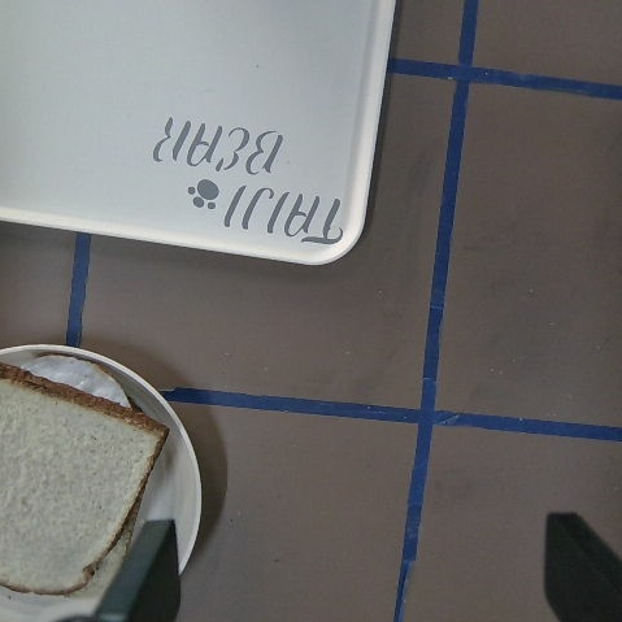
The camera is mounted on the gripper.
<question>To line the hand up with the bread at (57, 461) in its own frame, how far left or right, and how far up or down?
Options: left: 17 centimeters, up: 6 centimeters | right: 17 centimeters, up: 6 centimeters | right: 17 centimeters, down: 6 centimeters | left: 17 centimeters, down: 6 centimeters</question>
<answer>left: 17 centimeters, down: 6 centimeters</answer>
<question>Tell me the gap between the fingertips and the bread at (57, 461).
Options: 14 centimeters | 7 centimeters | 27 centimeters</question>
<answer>27 centimeters</answer>
